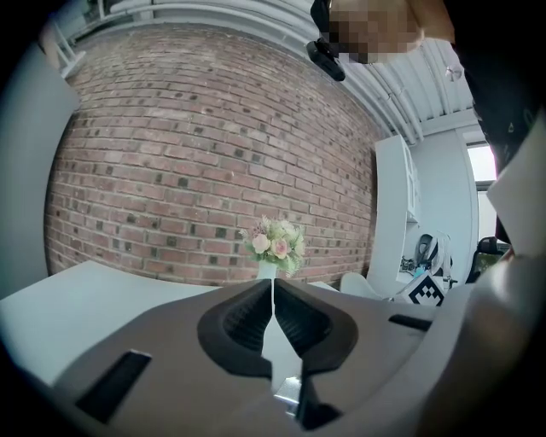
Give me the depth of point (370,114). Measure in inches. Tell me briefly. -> Maybe 43.4 inches.
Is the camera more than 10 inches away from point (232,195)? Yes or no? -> yes
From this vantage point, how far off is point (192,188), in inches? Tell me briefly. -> Around 18.2 inches.
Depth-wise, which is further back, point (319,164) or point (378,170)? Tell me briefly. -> Point (378,170) is more distant.
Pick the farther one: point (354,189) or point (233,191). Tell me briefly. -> That would be point (354,189).
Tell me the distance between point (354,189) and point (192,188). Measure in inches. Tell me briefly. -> Best guess: 40.9 inches.
